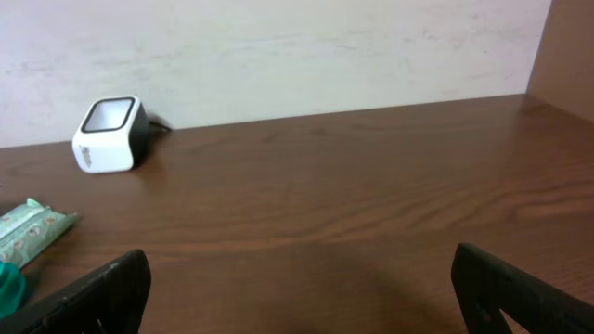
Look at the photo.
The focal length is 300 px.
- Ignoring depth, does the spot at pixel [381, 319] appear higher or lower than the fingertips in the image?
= lower
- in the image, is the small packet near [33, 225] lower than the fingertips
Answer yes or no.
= no
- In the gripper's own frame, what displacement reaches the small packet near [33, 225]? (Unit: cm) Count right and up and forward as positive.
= [-29.5, -13.0, 20.4]
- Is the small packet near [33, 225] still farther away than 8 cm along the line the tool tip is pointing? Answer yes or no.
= yes
